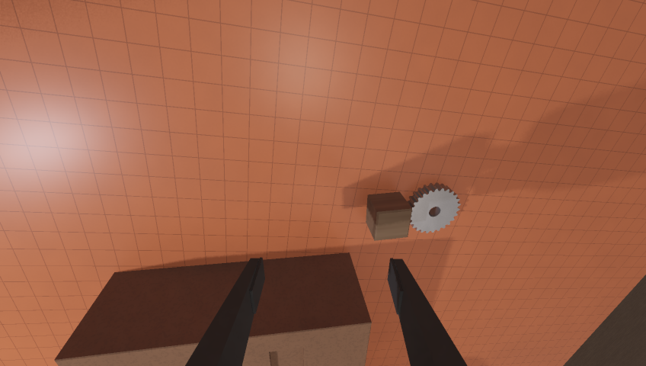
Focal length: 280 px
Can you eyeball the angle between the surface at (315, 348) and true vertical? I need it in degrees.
about 90°

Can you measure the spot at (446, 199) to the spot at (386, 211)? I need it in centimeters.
about 5 cm

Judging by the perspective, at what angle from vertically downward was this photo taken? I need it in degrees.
about 29°

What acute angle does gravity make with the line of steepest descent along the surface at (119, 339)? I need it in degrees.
about 0°

